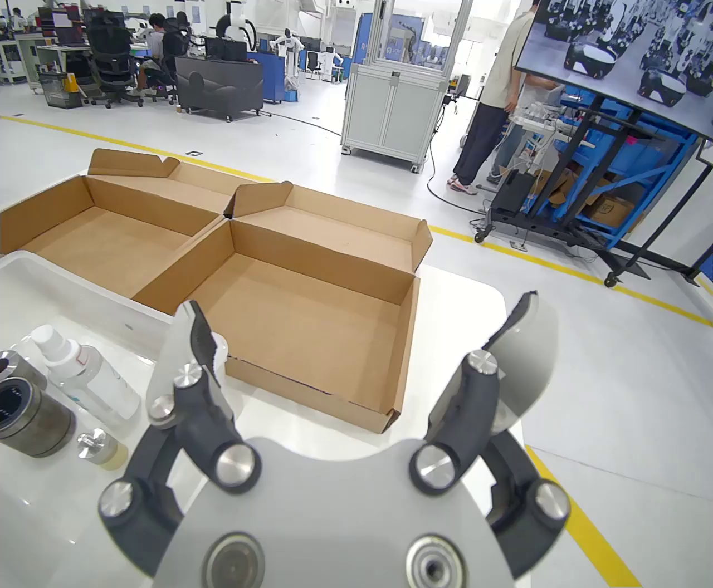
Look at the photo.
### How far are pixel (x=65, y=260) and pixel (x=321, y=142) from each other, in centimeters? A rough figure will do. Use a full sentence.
The Euclidean distance from pixel (x=65, y=260) to pixel (x=321, y=142) measures 294 centimeters.

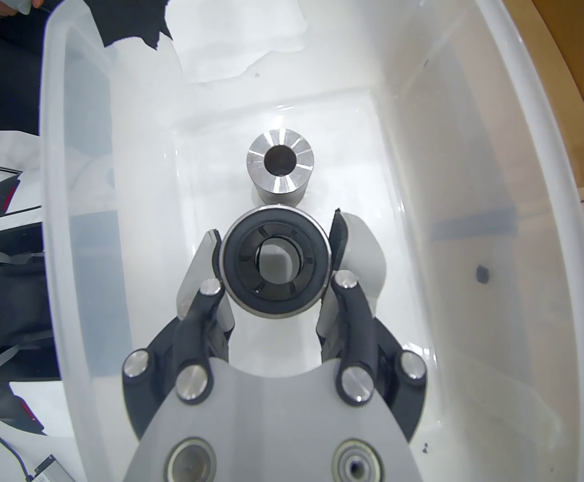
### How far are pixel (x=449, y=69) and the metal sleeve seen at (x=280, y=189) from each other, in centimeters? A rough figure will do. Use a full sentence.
The Euclidean distance from pixel (x=449, y=69) to the metal sleeve seen at (x=280, y=189) measures 11 centimeters.

